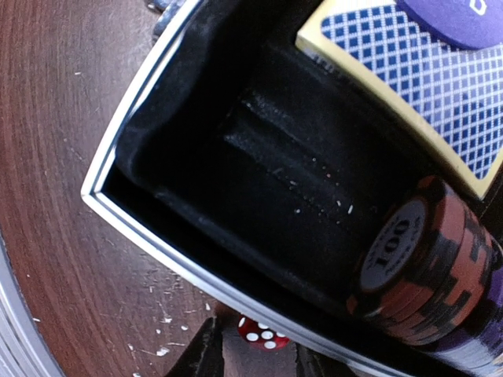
**Is the fingertip distance to the red dice at x=257, y=334 shorter than 30 mm? Answer yes or no.**
Yes

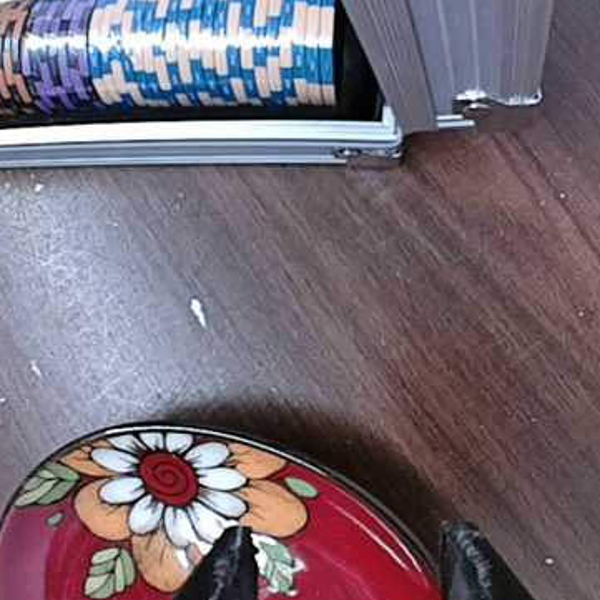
**Is the fingertip distance to the red floral bowl at x=105, y=531 shorter than 200 mm? Answer yes or no.**
Yes

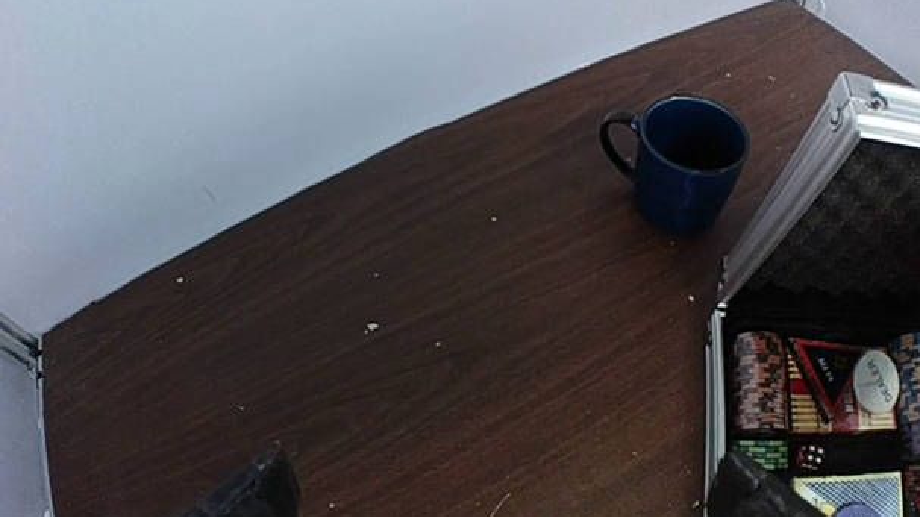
**Is the fingertip distance to the dark blue mug at x=691, y=141 shorter than 200 mm? Answer yes or no.**
No

